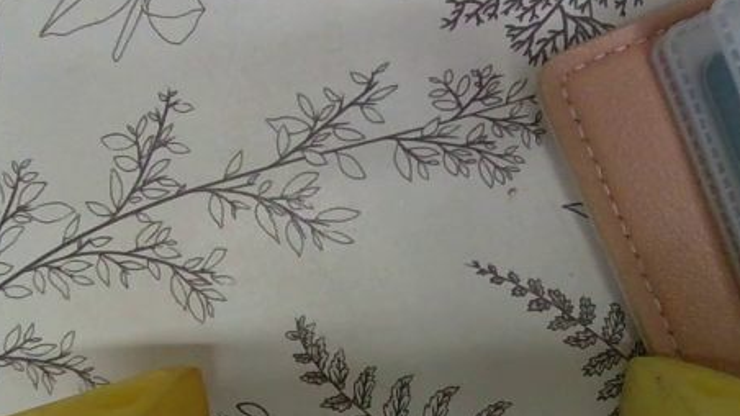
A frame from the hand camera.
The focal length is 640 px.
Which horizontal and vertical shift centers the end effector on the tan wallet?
Right: 2.7 cm / up: 3.8 cm

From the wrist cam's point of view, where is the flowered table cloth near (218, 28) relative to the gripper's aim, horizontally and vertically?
Left: 3.0 cm / up: 4.7 cm

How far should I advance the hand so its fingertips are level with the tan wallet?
1.4 cm

